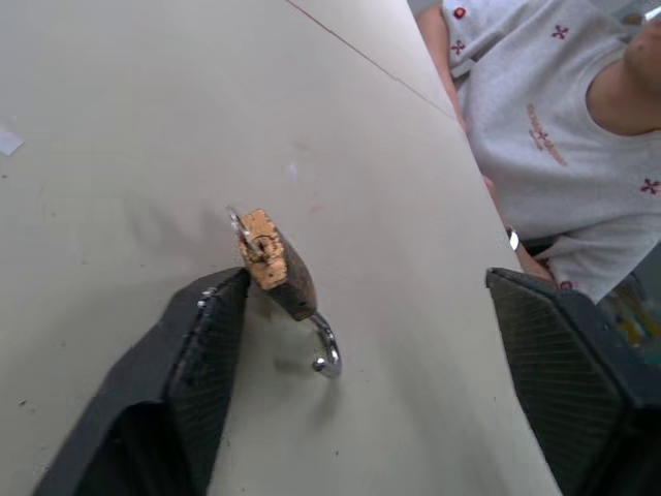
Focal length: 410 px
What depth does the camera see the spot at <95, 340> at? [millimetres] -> 73 millimetres
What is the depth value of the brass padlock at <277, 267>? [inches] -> 3.7 inches
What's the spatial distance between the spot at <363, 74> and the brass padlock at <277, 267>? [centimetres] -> 20.4 centimetres
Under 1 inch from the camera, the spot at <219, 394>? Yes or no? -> no
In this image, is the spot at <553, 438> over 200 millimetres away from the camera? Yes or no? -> no
